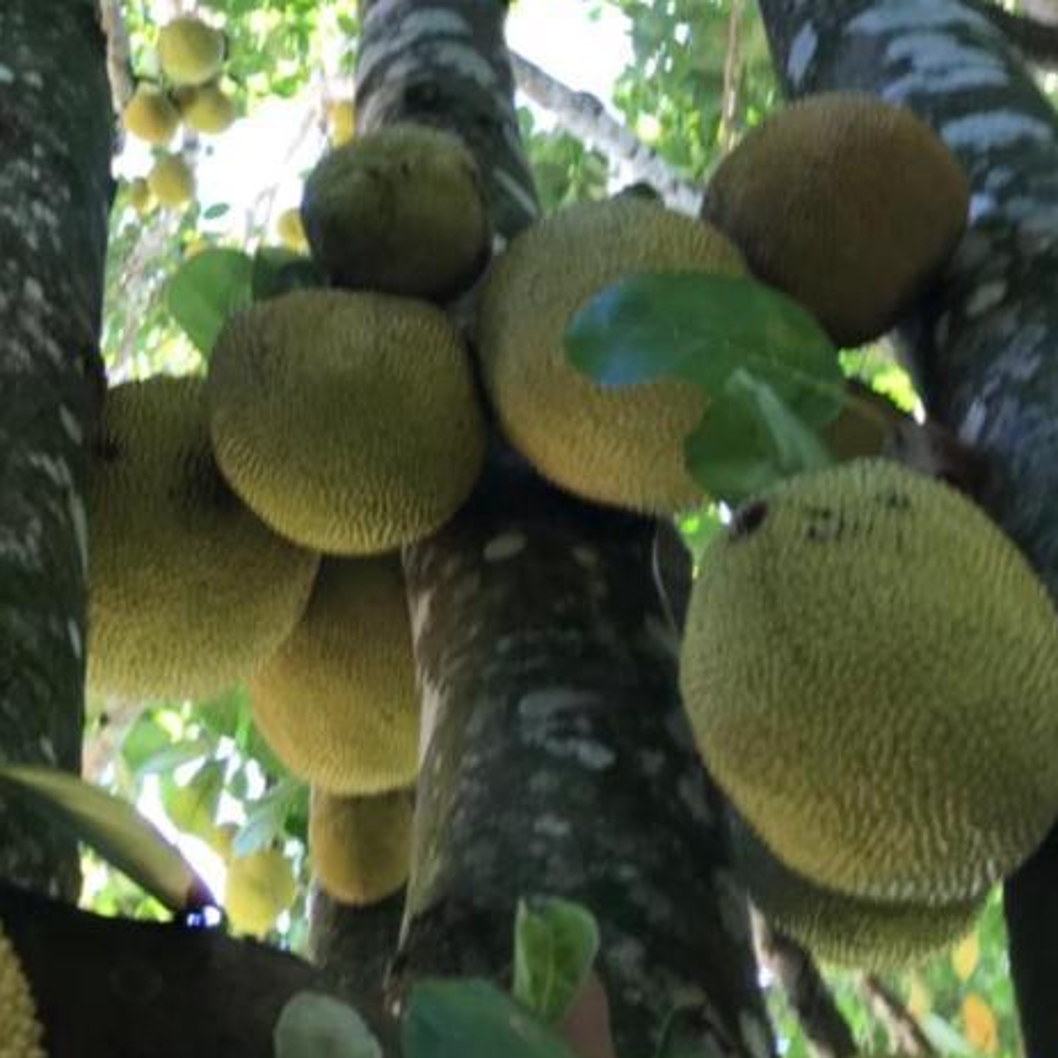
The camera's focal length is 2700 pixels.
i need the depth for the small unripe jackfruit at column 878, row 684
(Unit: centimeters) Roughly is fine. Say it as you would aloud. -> One hundred eighteen centimetres.
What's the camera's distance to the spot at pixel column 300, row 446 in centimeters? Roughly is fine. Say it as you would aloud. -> One hundred fifty-three centimetres.
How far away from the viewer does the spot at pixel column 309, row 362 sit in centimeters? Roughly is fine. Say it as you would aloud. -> One hundred fifty-five centimetres.
